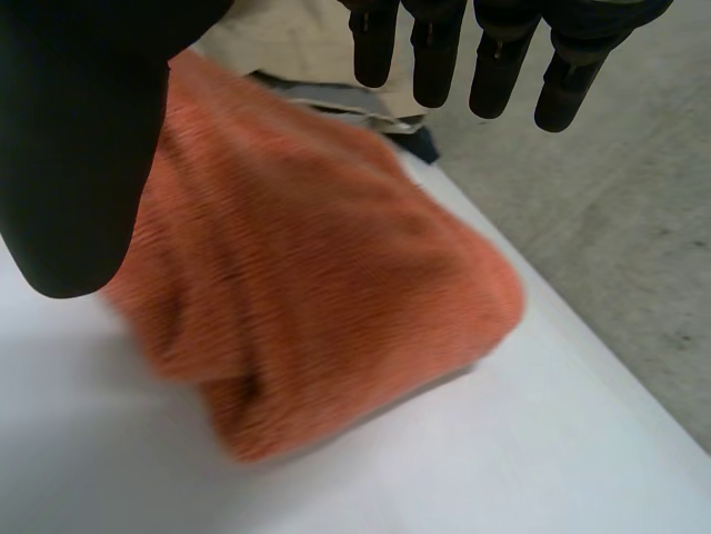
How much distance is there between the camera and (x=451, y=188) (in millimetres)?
700

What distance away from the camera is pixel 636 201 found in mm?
580

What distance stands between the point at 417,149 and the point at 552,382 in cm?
44.3

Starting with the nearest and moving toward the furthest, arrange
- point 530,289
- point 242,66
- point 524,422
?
point 524,422 → point 242,66 → point 530,289

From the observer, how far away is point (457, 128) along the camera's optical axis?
0.747m

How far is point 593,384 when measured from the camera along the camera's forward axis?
419 mm

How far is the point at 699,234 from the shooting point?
1.760 feet

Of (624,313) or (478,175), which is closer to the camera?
(624,313)

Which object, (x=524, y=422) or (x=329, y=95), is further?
(x=329, y=95)

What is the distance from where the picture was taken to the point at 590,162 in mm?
616

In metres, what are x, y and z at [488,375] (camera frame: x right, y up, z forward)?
(0.089, -0.073, 0.285)

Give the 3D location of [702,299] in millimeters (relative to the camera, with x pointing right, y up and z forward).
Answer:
(431, -45, 533)

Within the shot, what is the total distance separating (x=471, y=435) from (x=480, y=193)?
0.552 meters

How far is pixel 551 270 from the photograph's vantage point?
2.113 ft

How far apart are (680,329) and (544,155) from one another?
0.297 m

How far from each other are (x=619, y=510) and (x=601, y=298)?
1.288 ft

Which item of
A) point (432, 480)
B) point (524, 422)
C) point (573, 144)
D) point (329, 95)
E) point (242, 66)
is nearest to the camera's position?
point (432, 480)

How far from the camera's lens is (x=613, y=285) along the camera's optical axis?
593mm

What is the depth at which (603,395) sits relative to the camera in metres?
0.415

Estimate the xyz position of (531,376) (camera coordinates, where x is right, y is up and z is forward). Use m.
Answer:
(0.136, -0.085, 0.329)

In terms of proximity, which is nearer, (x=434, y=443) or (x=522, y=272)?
(x=434, y=443)

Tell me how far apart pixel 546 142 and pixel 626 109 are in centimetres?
10.8

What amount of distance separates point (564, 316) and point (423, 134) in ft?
1.116
